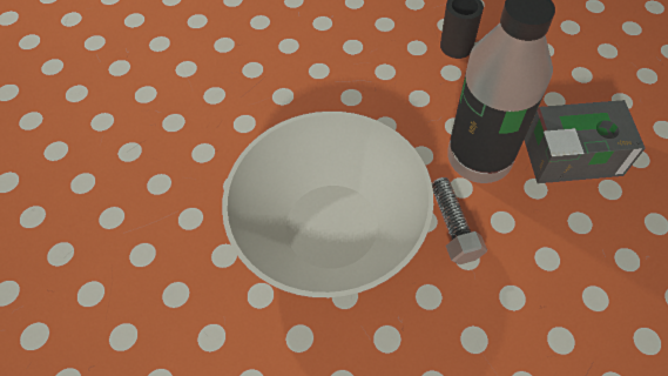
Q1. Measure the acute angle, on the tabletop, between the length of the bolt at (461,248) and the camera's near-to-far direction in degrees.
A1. 10 deg

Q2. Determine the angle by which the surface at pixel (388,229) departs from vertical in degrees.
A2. 42 deg

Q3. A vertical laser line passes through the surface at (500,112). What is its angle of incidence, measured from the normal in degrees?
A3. 90 deg

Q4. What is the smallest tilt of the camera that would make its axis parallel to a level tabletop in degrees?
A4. 60 deg

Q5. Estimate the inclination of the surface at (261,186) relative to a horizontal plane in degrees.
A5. 53 deg

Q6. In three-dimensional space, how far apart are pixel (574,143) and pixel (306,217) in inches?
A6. 8 inches

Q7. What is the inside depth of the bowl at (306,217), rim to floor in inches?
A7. 2 inches

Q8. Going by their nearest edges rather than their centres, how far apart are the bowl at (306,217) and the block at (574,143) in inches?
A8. 4 inches

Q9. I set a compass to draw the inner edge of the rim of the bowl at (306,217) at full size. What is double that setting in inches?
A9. 5 inches

